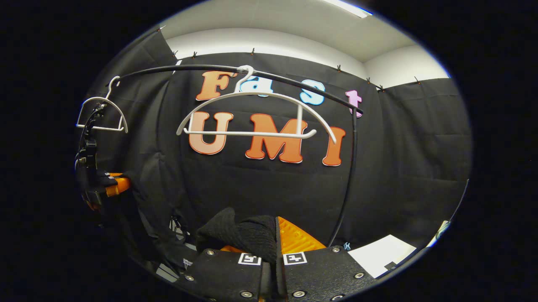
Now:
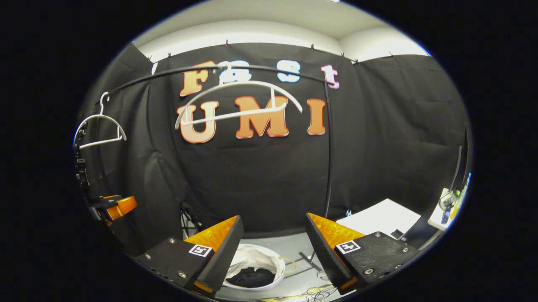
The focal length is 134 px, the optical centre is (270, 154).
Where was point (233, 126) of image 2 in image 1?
[244, 144]
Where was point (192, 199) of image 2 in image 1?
[185, 209]
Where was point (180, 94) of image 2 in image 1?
[197, 98]
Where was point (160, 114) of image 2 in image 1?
[172, 115]
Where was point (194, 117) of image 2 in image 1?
[205, 125]
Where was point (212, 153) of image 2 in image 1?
[216, 167]
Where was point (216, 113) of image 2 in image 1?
[228, 126]
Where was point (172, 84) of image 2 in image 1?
[191, 86]
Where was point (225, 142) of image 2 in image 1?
[232, 160]
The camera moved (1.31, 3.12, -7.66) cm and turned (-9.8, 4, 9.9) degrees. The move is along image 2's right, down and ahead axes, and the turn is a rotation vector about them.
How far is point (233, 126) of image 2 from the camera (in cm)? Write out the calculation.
Match in image 1: (244, 144)
Lens distortion: small
Corrected for the turn = (244, 144) rotated by (9.8, -4, -9.9) degrees = (230, 126)
Disparity in x = 230 − 233 = -3 px, too small to triangulate
Depth by eye ≈ 90.2 cm
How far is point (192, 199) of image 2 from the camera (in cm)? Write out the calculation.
Match in image 1: (185, 209)
Lens distortion: too large to triangulate
Depth by eye ≈ 90.7 cm
